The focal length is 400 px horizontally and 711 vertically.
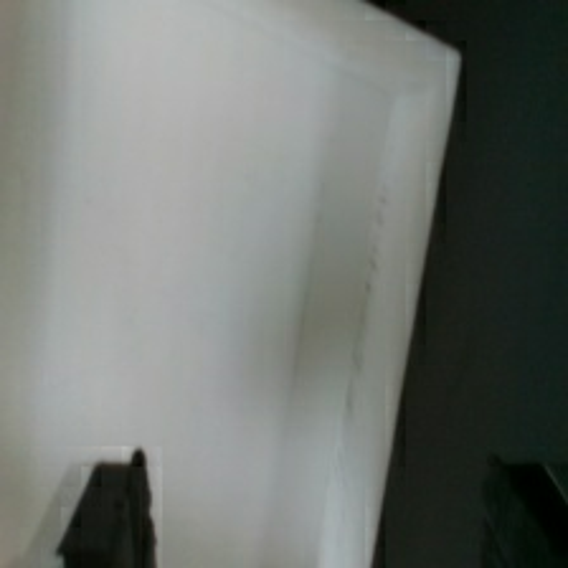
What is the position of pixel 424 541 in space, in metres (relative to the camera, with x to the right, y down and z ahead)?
(0.074, 0.080, 0.218)

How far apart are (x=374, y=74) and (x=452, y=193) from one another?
2.03 inches

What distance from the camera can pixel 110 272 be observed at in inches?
7.66

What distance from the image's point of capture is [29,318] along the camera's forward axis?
0.20m

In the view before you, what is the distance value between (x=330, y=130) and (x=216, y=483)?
0.12 m

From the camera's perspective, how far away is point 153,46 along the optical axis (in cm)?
18.3

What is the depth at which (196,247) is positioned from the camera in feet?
0.64

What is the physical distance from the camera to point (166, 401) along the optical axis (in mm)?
203

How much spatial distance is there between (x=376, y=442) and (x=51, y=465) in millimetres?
167

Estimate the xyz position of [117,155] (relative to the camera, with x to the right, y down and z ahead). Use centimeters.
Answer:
(-8.0, -3.3, 18.8)

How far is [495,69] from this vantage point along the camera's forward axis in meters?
0.19

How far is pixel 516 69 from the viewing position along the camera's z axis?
193mm

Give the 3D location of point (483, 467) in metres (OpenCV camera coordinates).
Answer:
(0.104, 0.057, 0.215)

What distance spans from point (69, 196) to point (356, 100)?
0.14m

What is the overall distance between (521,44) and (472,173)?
40 mm

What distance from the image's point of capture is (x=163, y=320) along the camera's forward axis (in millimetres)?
198

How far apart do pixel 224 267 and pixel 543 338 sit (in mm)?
166

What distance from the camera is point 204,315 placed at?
0.650 feet
